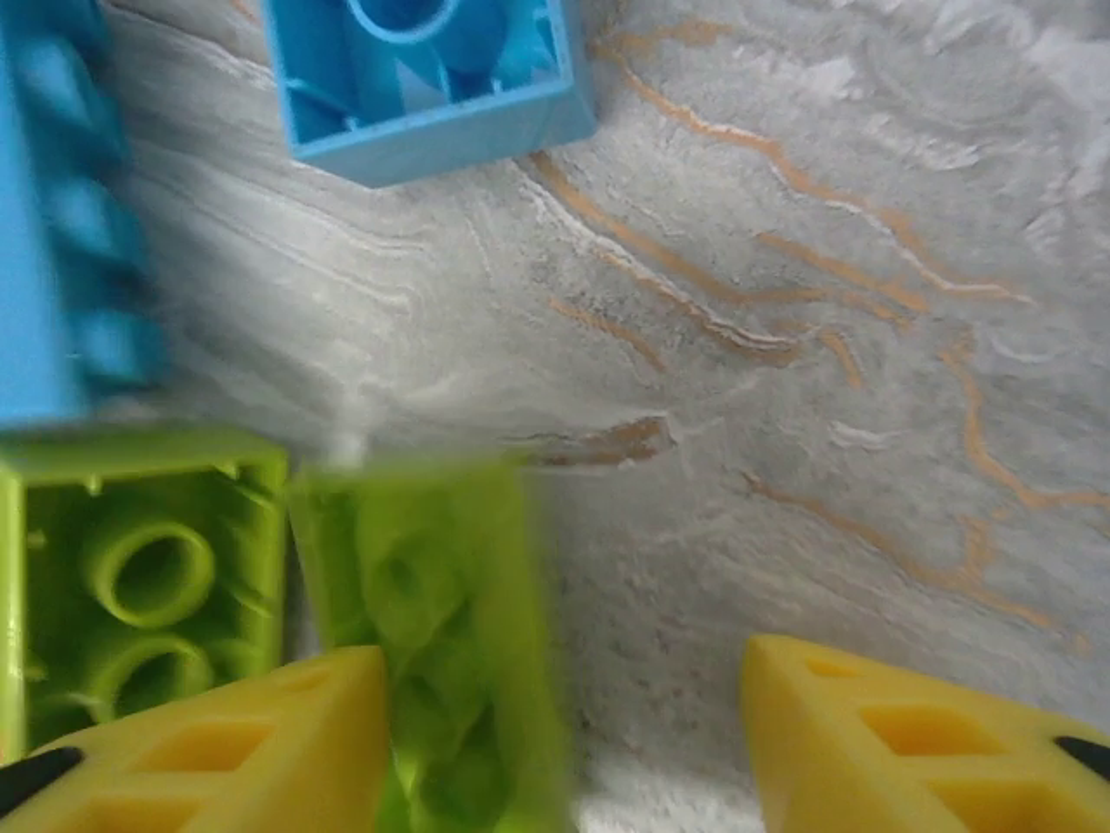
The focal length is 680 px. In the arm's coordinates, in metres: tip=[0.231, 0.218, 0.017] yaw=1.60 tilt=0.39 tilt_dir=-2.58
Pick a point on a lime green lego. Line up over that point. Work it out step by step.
Lime green lego: pixel (144, 537)
Spot straight below the gripper: (565, 673)
Error right in the image: about -0.055 m
Error up in the image: about 0.021 m
Image right, in the arm's axes = (cos(yaw), sin(yaw)) = (cos(1.60), sin(1.60)) = (-0.029, 1.000)
Image up, in the arm's axes = (-sin(yaw), cos(yaw)) = (-1.000, -0.029)
Move = error right * image right + error up * image up = -0.055 * (-0.029, 1.000) + 0.021 * (-1.000, -0.029) = (-0.019, -0.056) m
New position = tip + move = (0.231, 0.218) + (-0.019, -0.056) = (0.212, 0.162) m
Length of the move = sqrt((-0.019)^2 + (-0.056)^2) = 0.059 m
Lined up before moving (within 0.02 m)? 0.059 >= 0.02, so no
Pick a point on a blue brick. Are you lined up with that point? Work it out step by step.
Blue brick: pixel (403, 91)
Spot straight below the gripper: (565, 673)
Error right in the image: about -0.021 m
Error up in the image: about 0.079 m
Image right, in the arm's axes = (cos(yaw), sin(yaw)) = (cos(1.60), sin(1.60)) = (-0.029, 1.000)
Image up, in the arm's axes = (-sin(yaw), cos(yaw)) = (-1.000, -0.029)
Move = error right * image right + error up * image up = -0.021 * (-0.029, 1.000) + 0.079 * (-1.000, -0.029) = (-0.078, -0.023) m
New position = tip + move = (0.231, 0.218) + (-0.078, -0.023) = (0.153, 0.195) m
Length of the move = sqrt((-0.078)^2 + (-0.023)^2) = 0.081 m
Lined up (within 0.02 m)? 0.081 >= 0.02, so no
